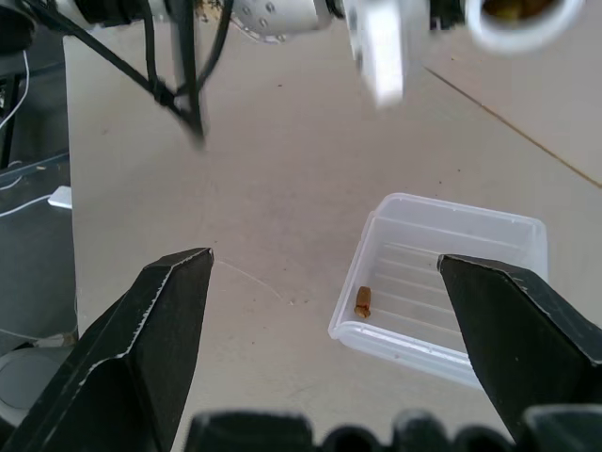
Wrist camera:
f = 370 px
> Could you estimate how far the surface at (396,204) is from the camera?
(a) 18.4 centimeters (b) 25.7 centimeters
(b)
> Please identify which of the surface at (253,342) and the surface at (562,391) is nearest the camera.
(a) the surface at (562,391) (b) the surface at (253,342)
(a)
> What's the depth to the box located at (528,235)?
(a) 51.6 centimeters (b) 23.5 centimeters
(b)
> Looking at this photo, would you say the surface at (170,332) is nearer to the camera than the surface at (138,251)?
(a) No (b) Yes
(b)
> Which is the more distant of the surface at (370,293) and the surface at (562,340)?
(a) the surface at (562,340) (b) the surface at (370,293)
(b)
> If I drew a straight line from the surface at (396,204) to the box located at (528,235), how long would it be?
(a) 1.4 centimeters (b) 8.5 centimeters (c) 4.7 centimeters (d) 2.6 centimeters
(b)
